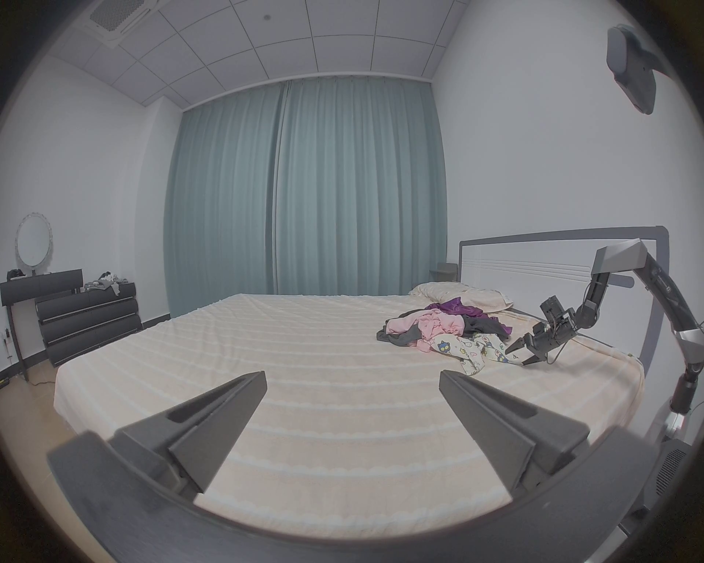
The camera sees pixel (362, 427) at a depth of 0.30 m.
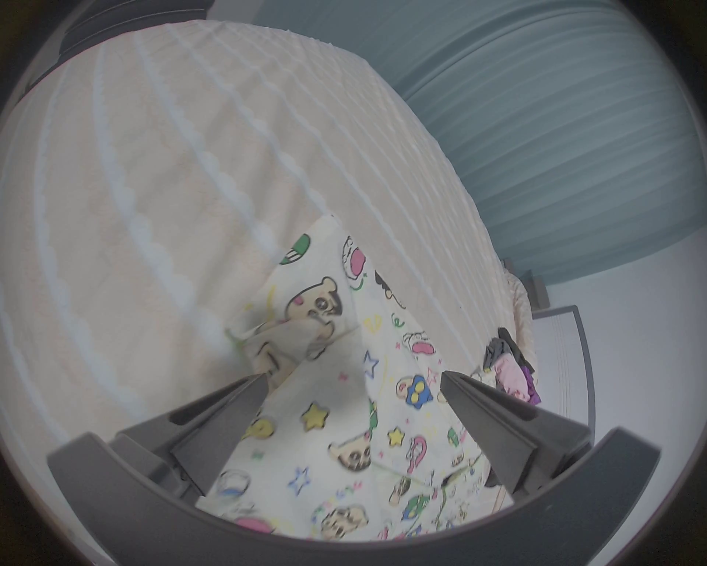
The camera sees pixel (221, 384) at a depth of 0.10 m.
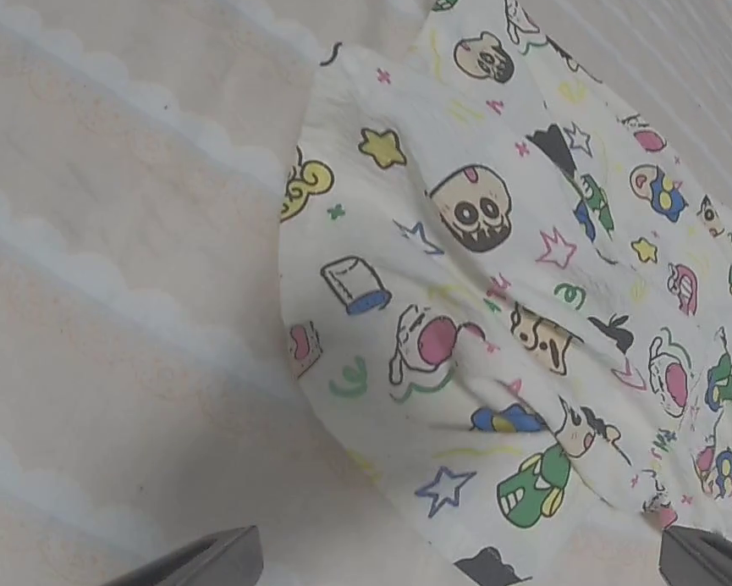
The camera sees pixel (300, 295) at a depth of 0.19 m.
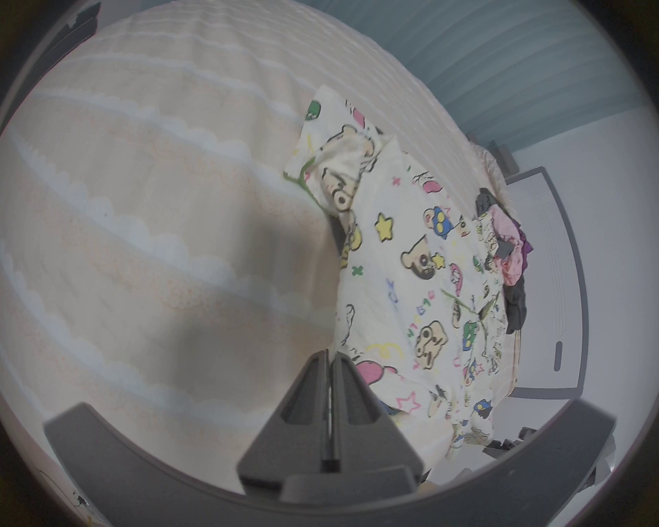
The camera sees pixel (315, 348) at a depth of 0.11 m.
